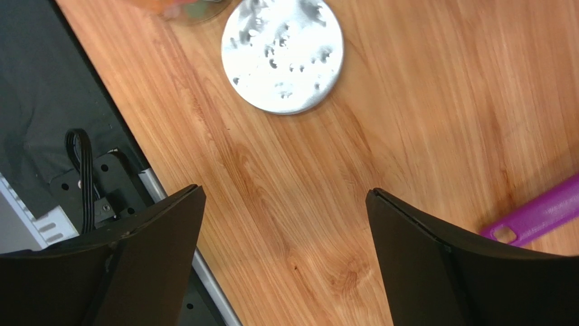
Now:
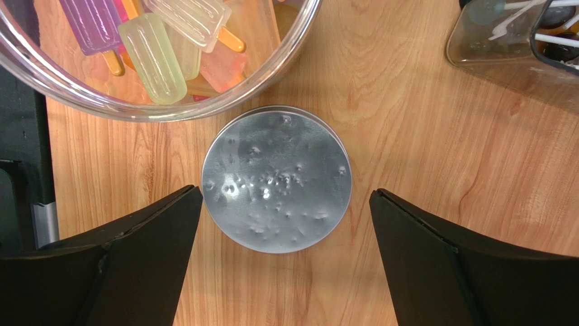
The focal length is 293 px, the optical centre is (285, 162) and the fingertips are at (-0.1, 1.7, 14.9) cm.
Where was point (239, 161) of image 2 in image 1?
[243, 43]
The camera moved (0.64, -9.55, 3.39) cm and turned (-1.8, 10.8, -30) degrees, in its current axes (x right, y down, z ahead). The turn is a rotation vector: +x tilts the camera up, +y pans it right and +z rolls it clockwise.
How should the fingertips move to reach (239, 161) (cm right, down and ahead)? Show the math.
In image 1: (243, 43)
Lens distortion: small
With the camera's turn undone = (243, 43) rotated by (1.8, -10.8, 30) degrees = (258, 10)
Disparity in y = 10 − 161 = -151 px
Pixels from centre = 10 − 162 = -152 px
Depth = (focal length × move down − pixels from centre × move ahead) ÷ disparity = (293 × (-9.55) − (-152) × 3.39) ÷ (-151) = (-2798.15 − (-515.28)) ÷ (-151) = -2282.87 ÷ (-151) = 15.1 cm
Right of the camera = (x − centre x) × depth ÷ focal length = (239 − 285) × 15.1 ÷ 293 = -2.4 cm
Down from the camera = (y − centre y) × depth ÷ focal length = (161 − 162) × 15.1 ÷ 293 = -0.1 cm
From the fingertips = (right, down, depth) − fingertips = (-2.4, -0.1, 15.1) − (-0.1, 1.7, 14.9) = (-2.3, -1.8, 0.2) cm
Between the fingers? maybe
